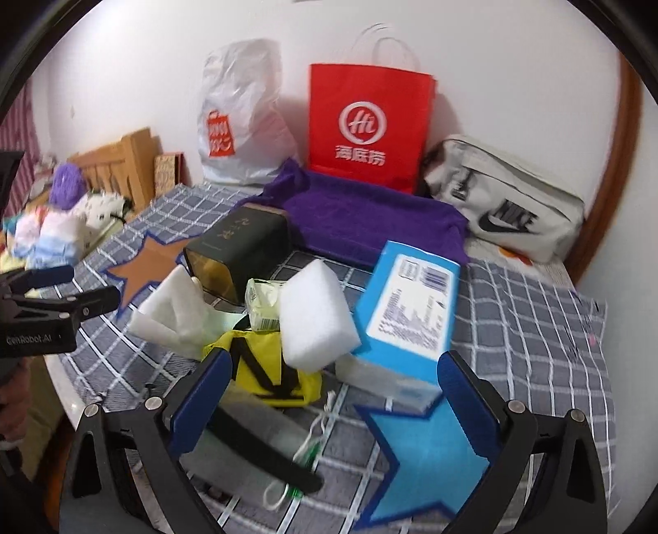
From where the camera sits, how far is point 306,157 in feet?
1.733

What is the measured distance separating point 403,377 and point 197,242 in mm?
251

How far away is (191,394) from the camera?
6.9 cm

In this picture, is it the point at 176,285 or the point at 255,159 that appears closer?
the point at 176,285

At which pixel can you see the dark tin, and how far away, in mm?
[239, 251], 249 mm

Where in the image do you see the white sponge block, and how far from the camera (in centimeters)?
(317,312), 17.7 centimeters

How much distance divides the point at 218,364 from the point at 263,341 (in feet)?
0.444

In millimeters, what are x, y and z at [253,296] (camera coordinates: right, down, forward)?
(-76, 16, 229)

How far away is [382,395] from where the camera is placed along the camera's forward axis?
0.674 ft

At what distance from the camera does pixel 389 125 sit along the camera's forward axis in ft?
1.266

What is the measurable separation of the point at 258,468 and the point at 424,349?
0.158m

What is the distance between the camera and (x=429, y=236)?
0.400 meters

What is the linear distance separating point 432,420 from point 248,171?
20.60 inches

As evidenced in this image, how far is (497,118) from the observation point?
379 mm

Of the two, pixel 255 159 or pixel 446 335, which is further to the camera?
pixel 255 159

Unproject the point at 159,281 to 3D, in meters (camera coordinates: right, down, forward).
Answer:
(-0.238, 0.003, 0.286)

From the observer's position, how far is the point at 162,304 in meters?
0.190

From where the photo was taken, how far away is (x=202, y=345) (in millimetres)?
211

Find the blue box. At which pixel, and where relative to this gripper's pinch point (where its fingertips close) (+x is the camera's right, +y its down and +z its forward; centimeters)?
(411, 308), offset (6.6, -1.1, 8.3)

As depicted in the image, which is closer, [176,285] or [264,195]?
[176,285]
